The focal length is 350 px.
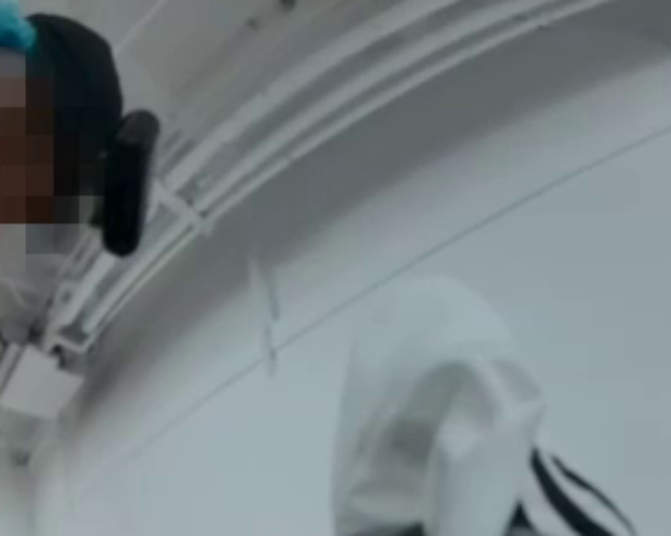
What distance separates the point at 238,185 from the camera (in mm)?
1722

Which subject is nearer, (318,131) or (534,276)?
(534,276)

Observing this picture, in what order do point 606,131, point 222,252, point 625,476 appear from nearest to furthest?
1. point 625,476
2. point 606,131
3. point 222,252

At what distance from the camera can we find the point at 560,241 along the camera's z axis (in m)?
1.036

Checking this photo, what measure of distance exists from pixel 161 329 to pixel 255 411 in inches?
51.72

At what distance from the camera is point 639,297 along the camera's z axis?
779 millimetres

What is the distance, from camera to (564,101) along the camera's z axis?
1.373 metres

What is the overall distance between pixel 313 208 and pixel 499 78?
123.5cm

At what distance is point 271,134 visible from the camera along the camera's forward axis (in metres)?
1.593

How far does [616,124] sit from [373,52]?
3.414 ft

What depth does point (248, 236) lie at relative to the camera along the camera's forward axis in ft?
7.520

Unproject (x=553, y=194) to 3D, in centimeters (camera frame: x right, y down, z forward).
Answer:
(78.0, -31.2, 114.9)

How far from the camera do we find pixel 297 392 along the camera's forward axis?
4.626ft

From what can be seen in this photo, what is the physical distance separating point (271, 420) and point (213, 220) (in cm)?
98.8

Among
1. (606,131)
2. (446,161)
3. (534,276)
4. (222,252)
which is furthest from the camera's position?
(222,252)

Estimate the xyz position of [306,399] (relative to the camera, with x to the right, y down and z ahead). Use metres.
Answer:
(-0.134, 0.513, 1.361)

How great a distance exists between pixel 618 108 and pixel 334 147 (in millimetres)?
1574

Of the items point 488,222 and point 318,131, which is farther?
point 318,131

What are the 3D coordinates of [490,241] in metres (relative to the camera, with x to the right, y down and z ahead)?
(0.554, -0.116, 1.209)

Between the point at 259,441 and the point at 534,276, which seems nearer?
the point at 534,276

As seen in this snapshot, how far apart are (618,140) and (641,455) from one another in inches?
47.36

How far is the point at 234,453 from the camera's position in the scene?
147.9cm

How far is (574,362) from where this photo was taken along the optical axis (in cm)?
81.3
